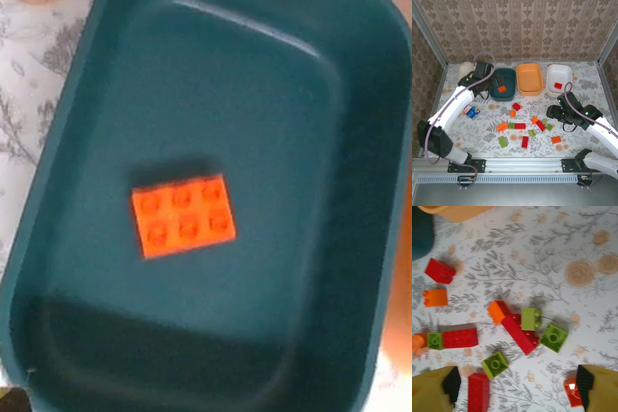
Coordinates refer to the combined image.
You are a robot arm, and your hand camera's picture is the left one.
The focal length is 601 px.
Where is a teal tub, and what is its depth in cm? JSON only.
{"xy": [57, 240], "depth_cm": 29.1}
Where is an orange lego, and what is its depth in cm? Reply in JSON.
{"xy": [183, 216], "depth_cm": 29.9}
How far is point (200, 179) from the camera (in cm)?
32.5
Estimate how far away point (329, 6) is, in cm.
32.6
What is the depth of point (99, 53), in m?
0.279
